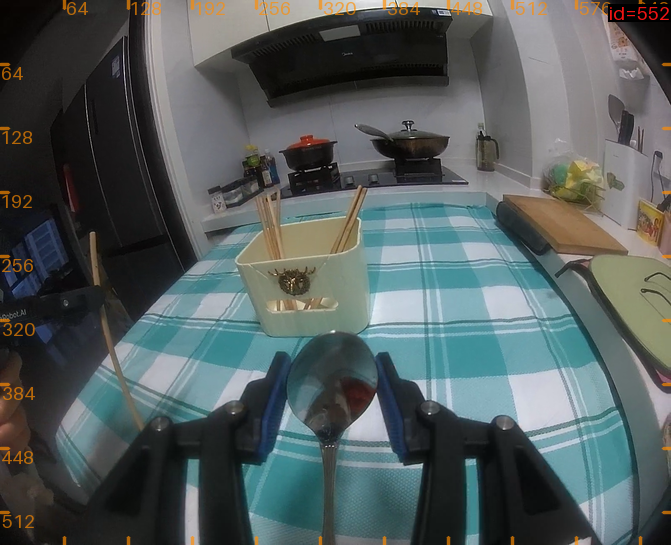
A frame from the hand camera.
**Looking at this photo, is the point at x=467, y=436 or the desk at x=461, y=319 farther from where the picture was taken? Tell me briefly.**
The farther one is the desk at x=461, y=319.

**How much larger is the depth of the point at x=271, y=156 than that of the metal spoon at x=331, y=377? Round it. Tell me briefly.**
It's 113 cm farther away.

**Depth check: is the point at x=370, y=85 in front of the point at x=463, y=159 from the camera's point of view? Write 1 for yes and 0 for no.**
1

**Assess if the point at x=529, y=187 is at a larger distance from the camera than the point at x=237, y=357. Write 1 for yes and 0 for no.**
1

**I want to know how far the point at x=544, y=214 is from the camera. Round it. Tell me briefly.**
Roughly 40 cm.

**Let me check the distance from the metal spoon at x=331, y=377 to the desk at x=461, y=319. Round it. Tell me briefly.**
Just about 30 cm.

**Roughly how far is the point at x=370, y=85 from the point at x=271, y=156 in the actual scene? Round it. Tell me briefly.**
It's about 64 cm.

